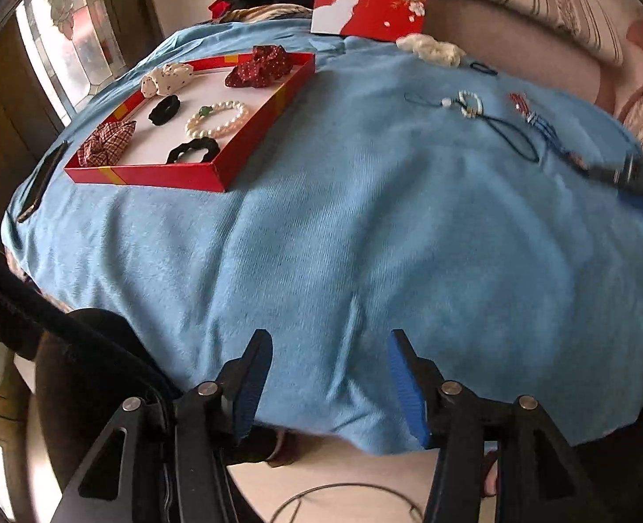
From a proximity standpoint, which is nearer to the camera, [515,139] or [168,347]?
[168,347]

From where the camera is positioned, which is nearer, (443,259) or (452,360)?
(452,360)

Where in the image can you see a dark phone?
[41, 182]

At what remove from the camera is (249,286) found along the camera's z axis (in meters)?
0.163

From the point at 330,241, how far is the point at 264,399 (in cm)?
10.8

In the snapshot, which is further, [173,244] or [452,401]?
[173,244]

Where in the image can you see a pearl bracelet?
(218, 117)

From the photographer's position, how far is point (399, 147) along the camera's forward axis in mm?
223

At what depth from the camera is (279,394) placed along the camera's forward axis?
145mm

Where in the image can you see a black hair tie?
(485, 68)

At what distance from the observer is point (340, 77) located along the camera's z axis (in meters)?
0.301

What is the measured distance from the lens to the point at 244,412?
7.5 centimetres

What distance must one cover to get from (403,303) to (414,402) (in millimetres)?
83

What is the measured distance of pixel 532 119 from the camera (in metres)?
0.258

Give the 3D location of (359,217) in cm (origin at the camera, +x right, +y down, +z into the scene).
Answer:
(2.6, -3.0, 18.1)

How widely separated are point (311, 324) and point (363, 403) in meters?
0.055

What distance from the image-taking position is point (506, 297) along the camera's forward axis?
0.151m

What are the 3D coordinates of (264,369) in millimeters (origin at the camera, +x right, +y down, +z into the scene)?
(-24, 44, 104)

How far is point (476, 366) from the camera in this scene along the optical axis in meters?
0.132

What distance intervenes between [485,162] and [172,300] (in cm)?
29.5

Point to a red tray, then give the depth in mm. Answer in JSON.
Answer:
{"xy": [173, 177], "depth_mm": 189}

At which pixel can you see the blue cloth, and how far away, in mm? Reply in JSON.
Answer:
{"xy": [355, 234], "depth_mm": 175}
